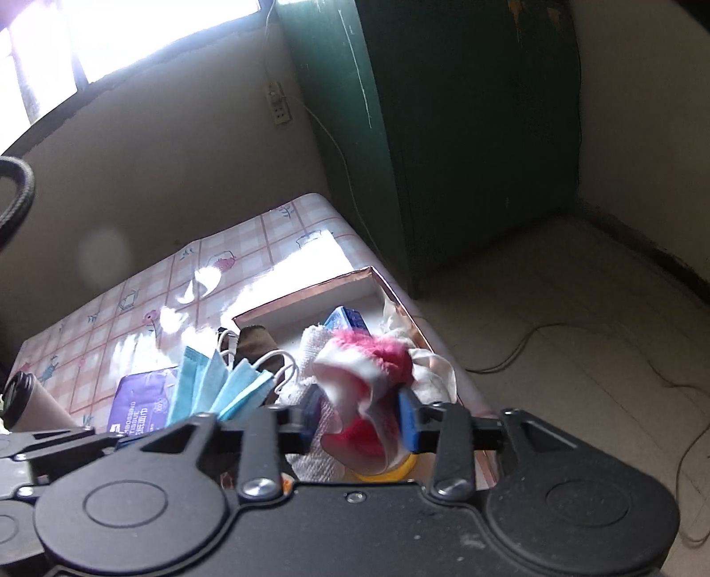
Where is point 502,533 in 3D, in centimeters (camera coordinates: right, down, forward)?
(2.4, 3.6, 4.1)

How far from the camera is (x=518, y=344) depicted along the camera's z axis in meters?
0.785

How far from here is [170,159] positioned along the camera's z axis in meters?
0.927

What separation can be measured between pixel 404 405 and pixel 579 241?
122.3cm

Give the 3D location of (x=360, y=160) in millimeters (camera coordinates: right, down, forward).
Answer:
(8, -410, 833)

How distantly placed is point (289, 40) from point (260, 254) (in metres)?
0.848

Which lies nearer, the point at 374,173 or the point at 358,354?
the point at 358,354

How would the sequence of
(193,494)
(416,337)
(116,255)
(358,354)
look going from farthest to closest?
(116,255)
(416,337)
(358,354)
(193,494)

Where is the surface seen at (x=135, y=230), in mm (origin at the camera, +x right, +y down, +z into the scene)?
(-827, -304, 1001)

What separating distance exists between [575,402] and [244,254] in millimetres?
775

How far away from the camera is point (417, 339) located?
280 mm

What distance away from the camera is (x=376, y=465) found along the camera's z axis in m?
0.121

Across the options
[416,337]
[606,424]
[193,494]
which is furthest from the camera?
[606,424]

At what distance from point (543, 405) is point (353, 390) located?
716 mm

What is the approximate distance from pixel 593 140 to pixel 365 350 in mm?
1239

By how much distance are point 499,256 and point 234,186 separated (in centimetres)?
97.1

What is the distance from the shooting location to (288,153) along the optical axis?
1104mm

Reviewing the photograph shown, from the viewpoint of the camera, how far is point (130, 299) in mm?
520

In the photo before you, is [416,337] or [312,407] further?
[416,337]

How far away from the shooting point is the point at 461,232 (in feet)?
2.899

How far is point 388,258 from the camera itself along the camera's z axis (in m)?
1.009

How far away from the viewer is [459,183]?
0.781 meters

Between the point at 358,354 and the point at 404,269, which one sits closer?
the point at 358,354
